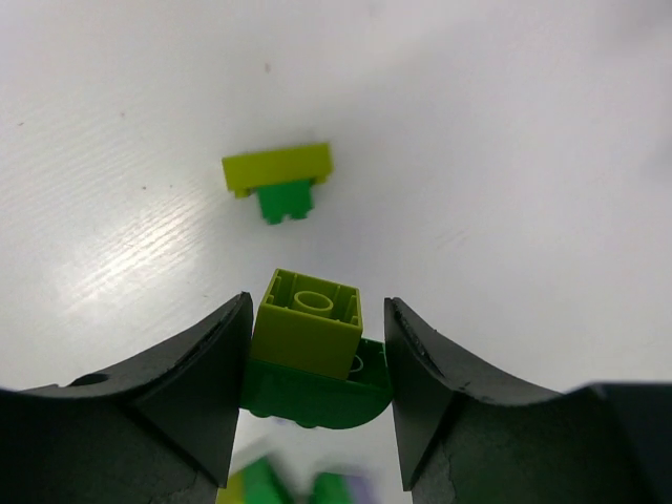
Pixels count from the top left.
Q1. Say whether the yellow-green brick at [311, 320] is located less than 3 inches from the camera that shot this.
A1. Nope.

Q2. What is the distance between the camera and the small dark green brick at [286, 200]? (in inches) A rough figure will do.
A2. 9 inches.

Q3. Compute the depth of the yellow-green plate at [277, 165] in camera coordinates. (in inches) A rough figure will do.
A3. 9 inches.

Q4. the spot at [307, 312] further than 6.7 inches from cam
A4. Nope.

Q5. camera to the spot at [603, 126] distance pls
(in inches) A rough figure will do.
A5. 13 inches.

